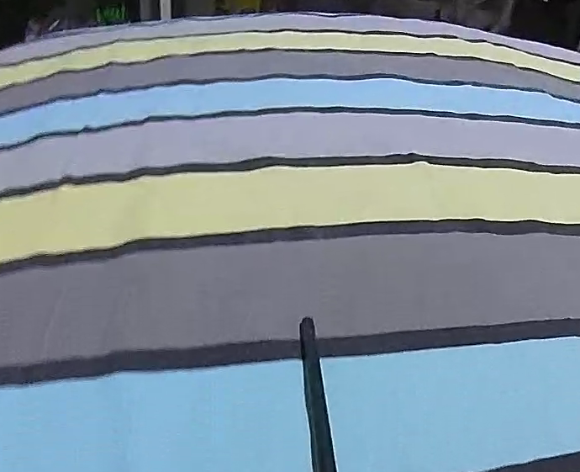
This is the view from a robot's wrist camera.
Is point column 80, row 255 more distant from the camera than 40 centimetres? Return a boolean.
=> false
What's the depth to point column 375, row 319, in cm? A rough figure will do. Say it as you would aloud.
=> sixteen centimetres
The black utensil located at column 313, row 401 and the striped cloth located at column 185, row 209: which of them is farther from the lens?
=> the striped cloth
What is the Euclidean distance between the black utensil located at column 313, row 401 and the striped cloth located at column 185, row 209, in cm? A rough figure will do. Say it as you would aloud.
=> ten centimetres
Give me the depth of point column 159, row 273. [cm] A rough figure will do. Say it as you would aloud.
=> eighteen centimetres
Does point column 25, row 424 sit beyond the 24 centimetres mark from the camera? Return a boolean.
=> false
